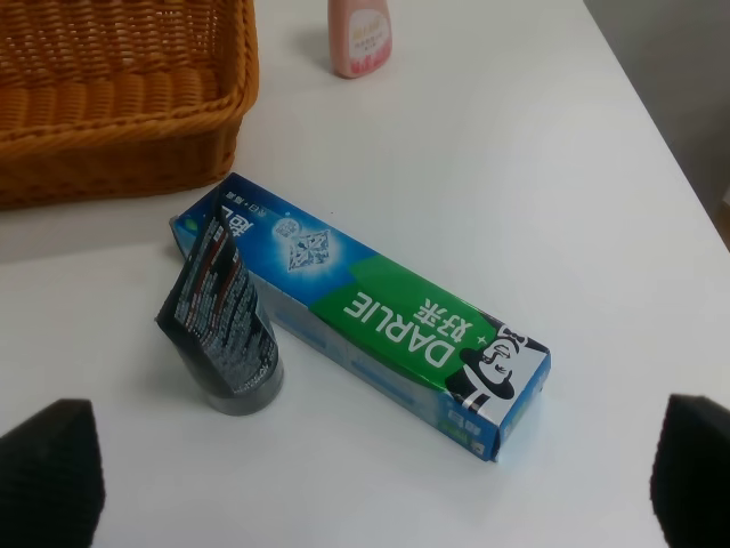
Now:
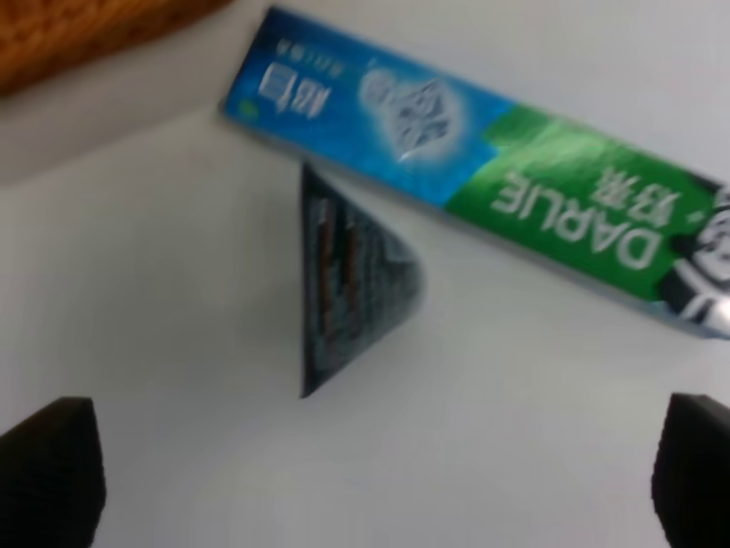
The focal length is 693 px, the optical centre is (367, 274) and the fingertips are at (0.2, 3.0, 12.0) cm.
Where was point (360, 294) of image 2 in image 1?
[226, 312]
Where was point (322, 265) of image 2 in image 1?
[205, 265]
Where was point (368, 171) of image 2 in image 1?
[263, 274]
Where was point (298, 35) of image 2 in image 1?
[241, 192]
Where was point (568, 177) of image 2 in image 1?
[399, 301]
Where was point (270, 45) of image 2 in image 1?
[222, 193]
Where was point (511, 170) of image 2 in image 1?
[362, 291]
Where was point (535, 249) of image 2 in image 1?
[368, 344]
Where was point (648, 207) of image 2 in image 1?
[449, 328]
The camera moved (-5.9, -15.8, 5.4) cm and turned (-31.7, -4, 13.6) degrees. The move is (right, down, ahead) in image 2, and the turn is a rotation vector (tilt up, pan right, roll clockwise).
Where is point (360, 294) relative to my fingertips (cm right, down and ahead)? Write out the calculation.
Match in image 1: (226, 312)
Lens distortion: small
Without the rotation = (226, 312) rotated by (31.7, 4, -13.6) degrees = (227, -64)
Parallax in y = -64 - 294 = -358 px
Pixels from centre = -64 - 274 = -338 px
Depth = (focal length * move down - pixels from centre * move ahead) / parallax = (693 * (-15.8) - (-338) * 5.4) / (-358) = (-10949.4 - (-1825.2)) / (-358) = -9124.2 / (-358) = 25.5 cm
Right of the camera = (x - centre x) * depth / focal length = (360 - 367) * 25.5 / 693 = -0.3 cm
Down from the camera = (y - centre y) * depth / focal length = (294 - 274) * 25.5 / 693 = 0.7 cm
Offset = (right, down, depth) - fingertips = (-0.3, 0.7, 25.5) - (0.2, 3.0, 12.0) = (-0.5, -2.3, 13.5) cm
Between the fingers? no
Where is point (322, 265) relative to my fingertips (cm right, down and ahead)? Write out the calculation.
Match in image 1: (205, 265)
Lens distortion: small
Without the rotation = (205, 265) rotated by (31.7, 4, -13.6) degrees = (186, -116)
Parallax in y = -116 - 265 = -381 px
Pixels from centre = -116 - 274 = -390 px
Depth = (focal length * move down - pixels from centre * move ahead) / parallax = (693 * (-15.8) - (-390) * 5.4) / (-381) = (-10949.4 - (-2106)) / (-381) = -8843.4 / (-381) = 23.2 cm
Right of the camera = (x - centre x) * depth / focal length = (322 - 367) * 23.2 / 693 = -1.5 cm
Down from the camera = (y - centre y) * depth / focal length = (265 - 274) * 23.2 / 693 = -0.3 cm
Offset = (right, down, depth) - fingertips = (-1.5, -0.3, 23.2) - (0.2, 3.0, 12.0) = (-1.7, -3.3, 11.2) cm
Between the fingers? no
